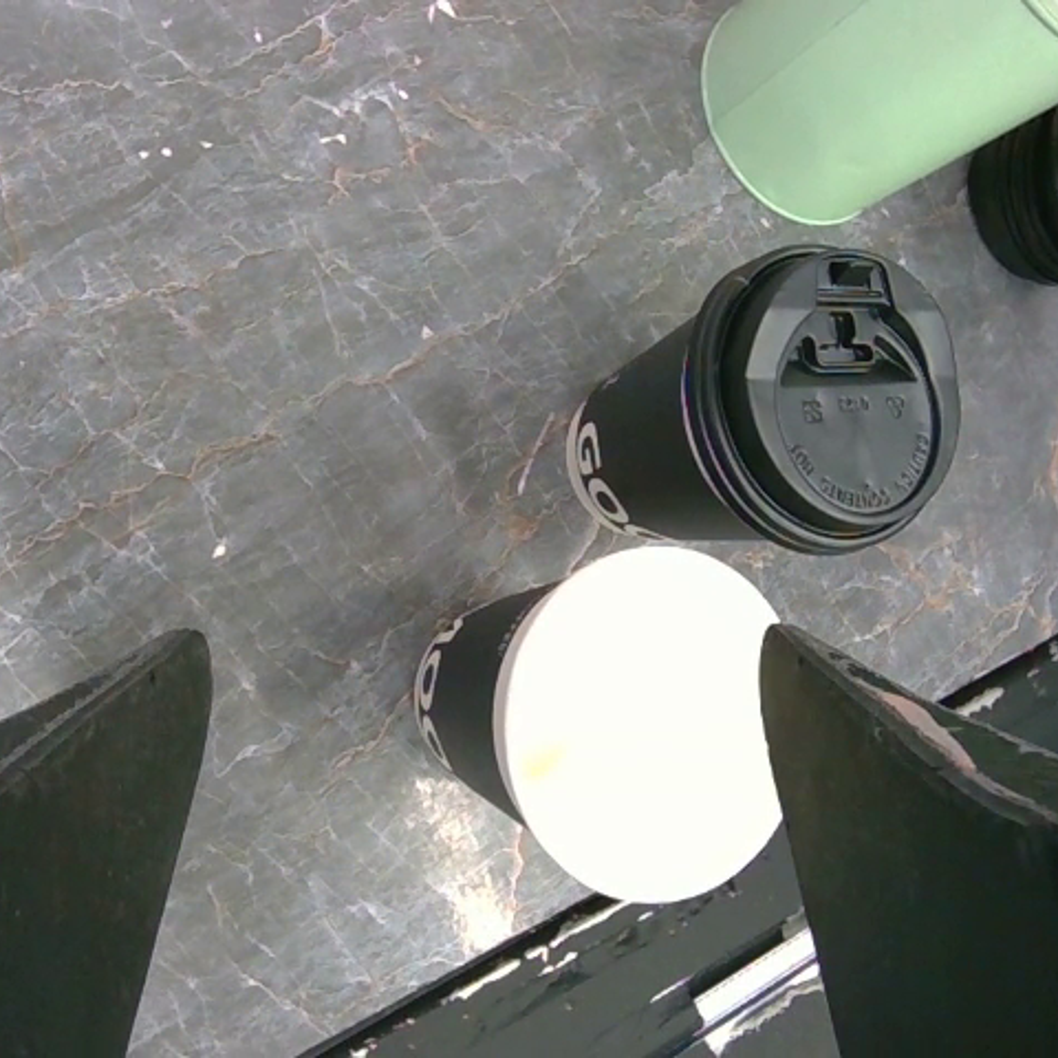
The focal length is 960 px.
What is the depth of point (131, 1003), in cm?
11.6
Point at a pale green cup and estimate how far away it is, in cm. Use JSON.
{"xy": [858, 87], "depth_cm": 34.1}
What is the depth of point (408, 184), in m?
0.35
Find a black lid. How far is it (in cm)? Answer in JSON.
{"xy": [838, 373], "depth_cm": 26.4}
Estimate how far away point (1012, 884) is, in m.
0.08
